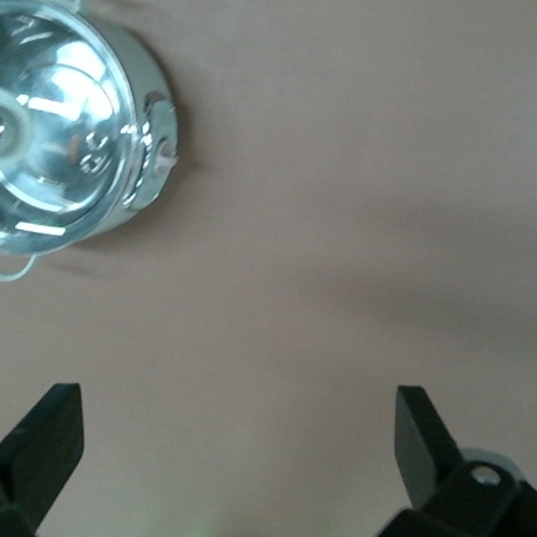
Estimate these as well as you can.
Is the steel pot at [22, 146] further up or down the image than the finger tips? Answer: up
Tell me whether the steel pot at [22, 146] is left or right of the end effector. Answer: left
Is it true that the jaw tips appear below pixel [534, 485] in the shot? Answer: no
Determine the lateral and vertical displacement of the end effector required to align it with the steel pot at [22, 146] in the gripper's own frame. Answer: 20.5 cm left, 9.4 cm up
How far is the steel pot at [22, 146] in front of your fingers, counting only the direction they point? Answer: 30.0 cm
